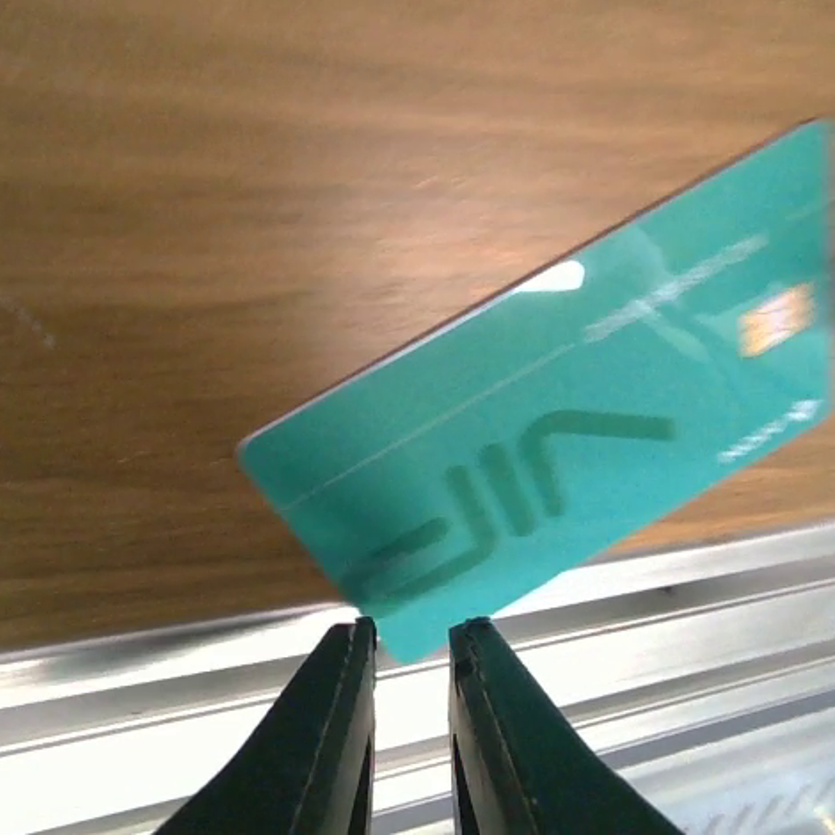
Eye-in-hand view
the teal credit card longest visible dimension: 8.6 cm.
